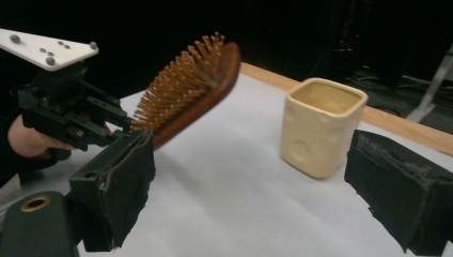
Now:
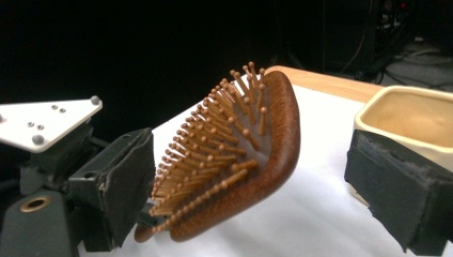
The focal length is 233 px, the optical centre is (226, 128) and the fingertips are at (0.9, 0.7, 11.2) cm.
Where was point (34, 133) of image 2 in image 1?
[47, 56]
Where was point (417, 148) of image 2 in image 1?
[317, 113]
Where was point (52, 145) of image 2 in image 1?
[60, 68]
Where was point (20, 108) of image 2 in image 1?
[34, 37]
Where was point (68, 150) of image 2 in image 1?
[67, 79]
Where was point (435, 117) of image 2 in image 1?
[339, 103]
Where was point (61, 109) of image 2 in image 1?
[66, 45]
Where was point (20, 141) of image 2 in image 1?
[36, 59]
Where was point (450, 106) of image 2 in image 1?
[347, 95]
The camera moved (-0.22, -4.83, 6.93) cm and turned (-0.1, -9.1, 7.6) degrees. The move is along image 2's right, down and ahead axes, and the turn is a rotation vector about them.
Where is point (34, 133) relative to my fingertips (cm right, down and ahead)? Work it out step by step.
Same point in image 1: (47, 56)
Lens distortion: small
Without the rotation = (47, 56) rotated by (0.1, 9.1, -7.6) degrees = (93, 82)
Disparity in x = 93 − 34 = 59 px
Pixels from centre = 93 − 226 = -133 px
Depth = (focal length × move right − pixels from centre × move ahead) / disparity = (233 × (-0.22) − (-133) × 6.93) / 59 = (-51.26 − (-921.69)) / 59 = 870.43 / 59 = 14.8 cm
Right of the camera = (x − centre x) × depth / focal length = (34 − 226) × 14.8 / 233 = -12.2 cm
Down from the camera = (y − centre y) × depth / focal length = (133 − 128) × 14.8 / 233 = 0.3 cm
From the fingertips = (right, down, depth) − fingertips = (-12.2, 0.3, 14.8) − (0.9, 0.7, 11.2) = (-13.1, -0.4, 3.6) cm
Would the fingertips close on that exact spot? no
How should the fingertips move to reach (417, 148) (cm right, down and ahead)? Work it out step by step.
Same point in image 1: (317, 113)
Lens distortion: small
Without the rotation = (317, 113) rotated by (0.1, 9.1, -7.6) degrees = (360, 96)
Disparity in x = 360 − 417 = -57 px
Pixels from centre = 360 − 226 = 134 px
Depth = (focal length × move right − pixels from centre × move ahead) / disparity = (233 × (-0.22) − 134 × 6.93) / (-57) = (-51.26 − 928.62) / (-57) = -979.88 / (-57) = 17.2 cm
Right of the camera ≈ 14.3 cm
Down from the camera ≈ 1.5 cm
From the fingertips = (right, down, depth) − fingertips = (14.3, 1.5, 17.2) − (0.9, 0.7, 11.2) = (13.4, 0.8, 6.0) cm
Would the fingertips close on that exact spot? no
